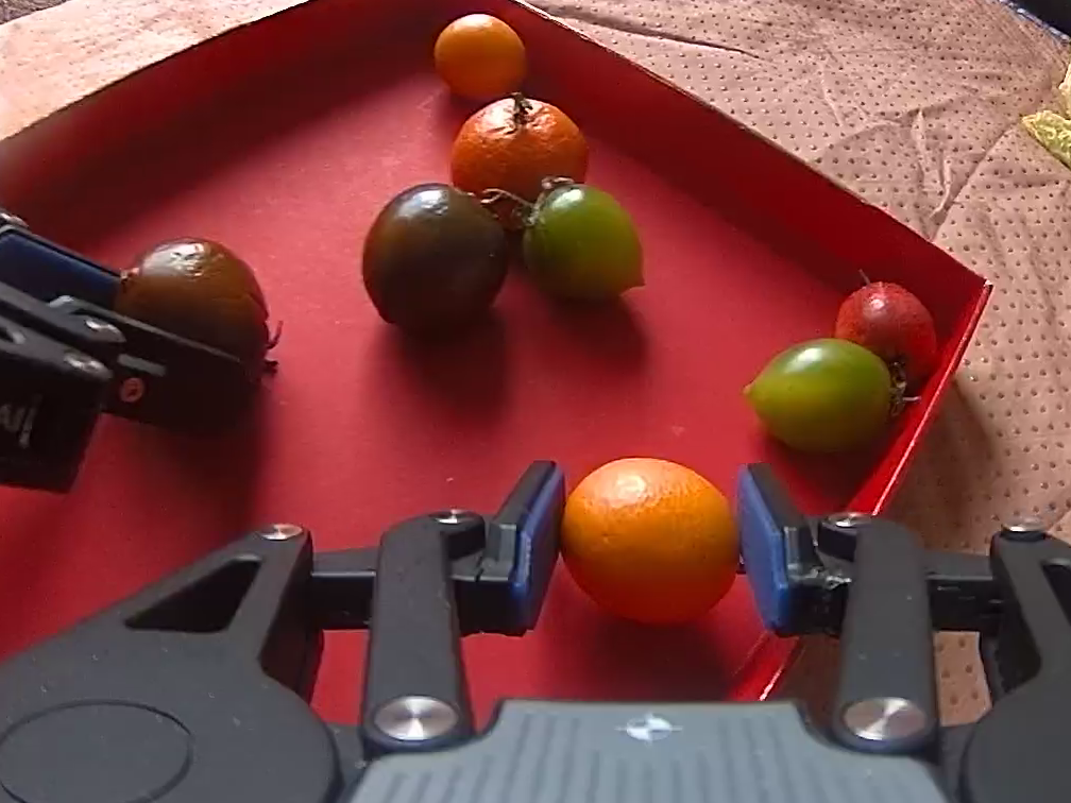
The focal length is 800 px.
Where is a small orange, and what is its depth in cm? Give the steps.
Pixel: (479, 56)
Edge pixels: (435, 73), (523, 43)
Size in pixels = √((523 − 435)² + (73 − 43)²) = 93 px
True size ≈ 3.2 cm
Depth = focal length × true size ÷ size in pixels = 800 × 3.2 ÷ 93 = 27.5 cm
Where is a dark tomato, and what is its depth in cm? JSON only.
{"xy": [435, 258], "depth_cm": 18.7}
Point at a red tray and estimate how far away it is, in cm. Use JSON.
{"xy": [312, 131], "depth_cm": 24.7}
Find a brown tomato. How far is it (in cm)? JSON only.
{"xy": [192, 292], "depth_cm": 15.4}
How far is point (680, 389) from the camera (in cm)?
20.9
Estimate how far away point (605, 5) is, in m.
0.335
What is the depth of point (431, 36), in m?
0.292
